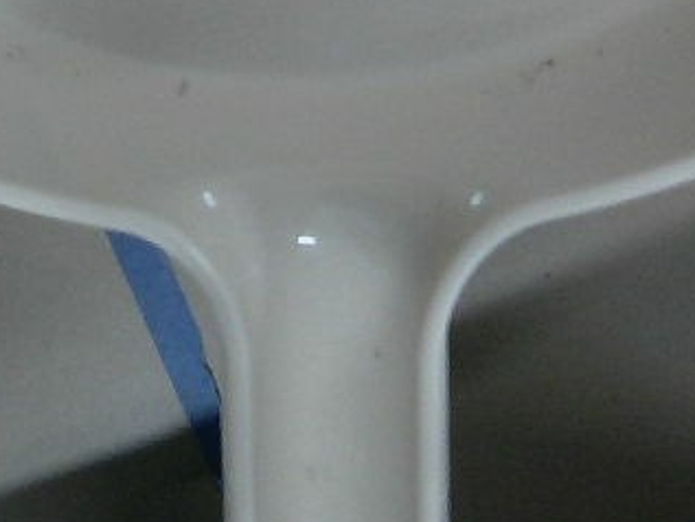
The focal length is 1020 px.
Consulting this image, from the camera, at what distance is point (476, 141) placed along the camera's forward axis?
0.175 meters

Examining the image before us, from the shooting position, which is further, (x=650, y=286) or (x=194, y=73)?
(x=650, y=286)

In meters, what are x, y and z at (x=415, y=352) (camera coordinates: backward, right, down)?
(-0.142, 0.009, 0.013)

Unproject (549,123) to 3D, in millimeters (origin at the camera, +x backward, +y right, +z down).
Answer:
(-176, 34, -23)

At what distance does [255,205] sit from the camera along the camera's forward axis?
0.503 ft

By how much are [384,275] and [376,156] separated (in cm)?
3.2

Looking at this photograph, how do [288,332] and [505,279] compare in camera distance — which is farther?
[505,279]

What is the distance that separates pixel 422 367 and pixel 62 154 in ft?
0.211

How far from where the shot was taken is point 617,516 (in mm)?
224

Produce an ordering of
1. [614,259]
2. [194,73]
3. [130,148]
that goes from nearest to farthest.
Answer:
1. [130,148]
2. [194,73]
3. [614,259]

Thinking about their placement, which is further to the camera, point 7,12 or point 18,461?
point 18,461

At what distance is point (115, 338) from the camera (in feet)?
0.680

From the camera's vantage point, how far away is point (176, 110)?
0.584ft

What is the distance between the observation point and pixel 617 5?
19.2cm

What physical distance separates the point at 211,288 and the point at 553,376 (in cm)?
9.6

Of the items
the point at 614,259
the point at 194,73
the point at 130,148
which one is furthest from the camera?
the point at 614,259

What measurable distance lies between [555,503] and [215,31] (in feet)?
0.401

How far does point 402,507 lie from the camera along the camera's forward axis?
5.34 inches

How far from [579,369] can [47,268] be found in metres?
0.111

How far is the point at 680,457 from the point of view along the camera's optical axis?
22.1 cm

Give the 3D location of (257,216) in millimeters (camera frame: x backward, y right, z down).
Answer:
(-152, -13, -7)

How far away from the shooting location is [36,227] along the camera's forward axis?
7.87 inches

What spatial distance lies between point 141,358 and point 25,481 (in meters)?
0.040
